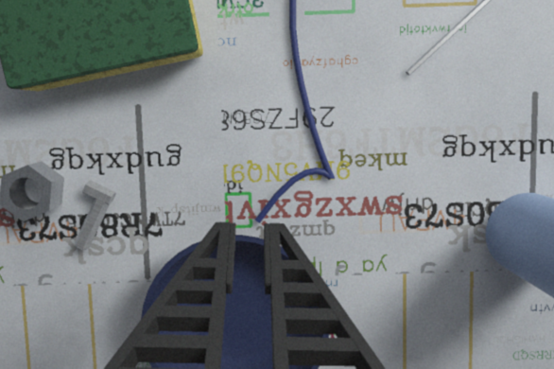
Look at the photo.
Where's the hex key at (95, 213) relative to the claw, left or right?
Left
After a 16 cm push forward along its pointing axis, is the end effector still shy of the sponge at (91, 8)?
No
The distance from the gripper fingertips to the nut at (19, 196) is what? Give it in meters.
Roughly 0.147 m
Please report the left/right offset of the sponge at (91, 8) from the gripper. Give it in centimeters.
Left by 7.5 cm
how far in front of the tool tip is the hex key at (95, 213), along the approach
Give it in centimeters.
Roughly 6.2 cm
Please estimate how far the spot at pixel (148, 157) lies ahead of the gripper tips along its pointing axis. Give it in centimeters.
Roughly 8.2 cm
